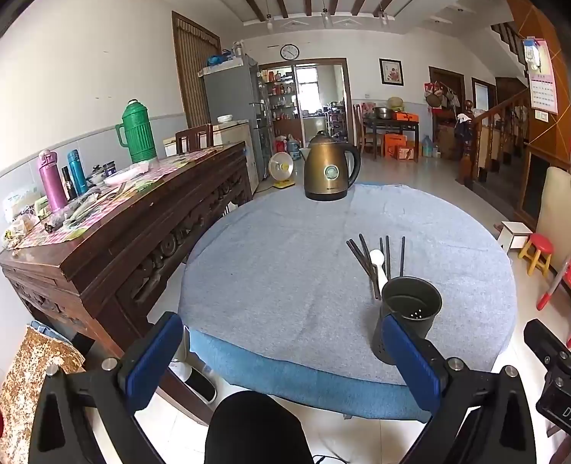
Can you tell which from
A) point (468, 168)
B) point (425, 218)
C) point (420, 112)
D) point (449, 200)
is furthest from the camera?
point (420, 112)

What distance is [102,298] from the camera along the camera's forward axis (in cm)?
29.6

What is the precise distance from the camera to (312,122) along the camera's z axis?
457.7cm

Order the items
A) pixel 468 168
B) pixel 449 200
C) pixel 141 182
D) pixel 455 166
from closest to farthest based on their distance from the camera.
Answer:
pixel 141 182 < pixel 449 200 < pixel 468 168 < pixel 455 166

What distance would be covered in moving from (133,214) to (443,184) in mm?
3336

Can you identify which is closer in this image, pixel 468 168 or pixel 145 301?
pixel 145 301

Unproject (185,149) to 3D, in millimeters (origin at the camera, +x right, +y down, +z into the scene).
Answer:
(-721, -611, 1520)

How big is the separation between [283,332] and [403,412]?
0.22m

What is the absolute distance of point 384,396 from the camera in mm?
219

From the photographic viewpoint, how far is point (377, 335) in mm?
275

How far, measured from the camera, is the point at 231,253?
0.56 meters

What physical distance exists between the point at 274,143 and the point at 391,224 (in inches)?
149.32

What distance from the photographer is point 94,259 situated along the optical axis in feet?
0.95

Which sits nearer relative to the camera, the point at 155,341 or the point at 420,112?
the point at 155,341

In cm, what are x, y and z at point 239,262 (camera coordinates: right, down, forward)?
(-10.3, 6.9, 52.2)

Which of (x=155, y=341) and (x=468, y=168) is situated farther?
(x=468, y=168)

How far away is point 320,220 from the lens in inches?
25.96

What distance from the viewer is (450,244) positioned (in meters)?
0.48

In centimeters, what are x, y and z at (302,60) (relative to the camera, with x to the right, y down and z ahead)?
(35.3, -333.9, 365.6)

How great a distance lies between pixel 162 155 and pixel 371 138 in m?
3.68

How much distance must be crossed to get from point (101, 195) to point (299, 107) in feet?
14.53

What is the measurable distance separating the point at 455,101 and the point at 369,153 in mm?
2515

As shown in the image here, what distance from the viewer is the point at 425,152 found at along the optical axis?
12.822 feet
